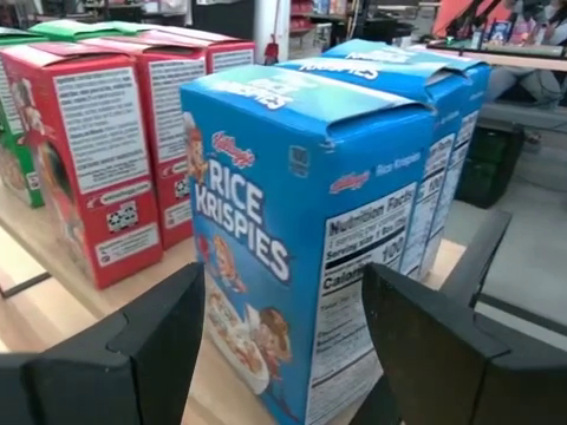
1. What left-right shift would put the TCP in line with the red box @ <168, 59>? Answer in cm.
Measured left/right from the fingertips, the red box @ <168, 59> sits 5.6 cm left.
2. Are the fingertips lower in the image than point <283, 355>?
No.
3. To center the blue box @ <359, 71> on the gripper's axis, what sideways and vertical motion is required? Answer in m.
The sideways and vertical offset from the gripper's axis to the blue box @ <359, 71> is 0.029 m right and 0.056 m up.
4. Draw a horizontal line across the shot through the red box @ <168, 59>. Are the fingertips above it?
No.
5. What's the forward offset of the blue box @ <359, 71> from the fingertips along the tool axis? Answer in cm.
Projected onto the approach axis, the distance from the fingertips to the blue box @ <359, 71> comes to 5.3 cm.
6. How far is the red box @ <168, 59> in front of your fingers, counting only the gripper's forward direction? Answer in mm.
The approach depth from the fingertips to the red box @ <168, 59> is about 124 mm.
